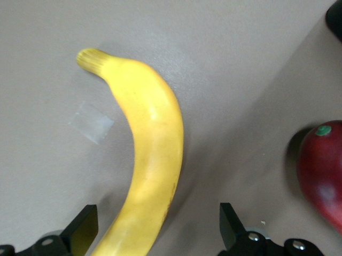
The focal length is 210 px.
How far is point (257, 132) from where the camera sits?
16.9cm

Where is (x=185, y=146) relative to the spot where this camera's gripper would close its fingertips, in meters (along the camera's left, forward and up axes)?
(-0.021, 0.003, 0.049)

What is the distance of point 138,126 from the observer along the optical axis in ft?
0.448

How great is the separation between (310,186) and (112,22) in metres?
0.189

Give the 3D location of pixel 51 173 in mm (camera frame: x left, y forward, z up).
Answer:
(97, 165, -34)

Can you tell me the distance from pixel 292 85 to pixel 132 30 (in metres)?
0.135

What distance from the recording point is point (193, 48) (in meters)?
0.163

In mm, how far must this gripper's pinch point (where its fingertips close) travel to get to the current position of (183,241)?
37

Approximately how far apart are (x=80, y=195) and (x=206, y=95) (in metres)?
0.130

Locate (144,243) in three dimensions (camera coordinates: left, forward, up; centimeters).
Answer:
(1.9, 13.7, -7.6)

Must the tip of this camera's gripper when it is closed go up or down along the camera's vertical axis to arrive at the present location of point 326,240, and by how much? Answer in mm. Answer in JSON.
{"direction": "down", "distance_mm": 32}

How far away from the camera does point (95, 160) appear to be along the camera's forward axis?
0.545ft

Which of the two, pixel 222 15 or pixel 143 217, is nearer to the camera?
pixel 143 217

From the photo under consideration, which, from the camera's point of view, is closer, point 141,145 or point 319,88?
point 141,145

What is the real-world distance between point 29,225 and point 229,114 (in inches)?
7.32

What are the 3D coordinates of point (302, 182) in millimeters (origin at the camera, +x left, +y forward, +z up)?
(-94, 149, -38)

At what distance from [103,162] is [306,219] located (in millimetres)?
177

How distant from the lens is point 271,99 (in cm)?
16.7

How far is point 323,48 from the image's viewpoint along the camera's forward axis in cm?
16.6

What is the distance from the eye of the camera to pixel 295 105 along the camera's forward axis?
0.552ft

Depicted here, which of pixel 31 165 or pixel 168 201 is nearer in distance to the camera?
pixel 168 201

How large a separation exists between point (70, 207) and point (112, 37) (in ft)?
0.463

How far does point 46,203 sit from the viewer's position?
0.167 metres

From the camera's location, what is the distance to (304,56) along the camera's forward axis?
0.166 m

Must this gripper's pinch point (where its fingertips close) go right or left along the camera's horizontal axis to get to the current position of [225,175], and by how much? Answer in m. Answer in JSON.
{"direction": "right", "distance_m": 0.054}
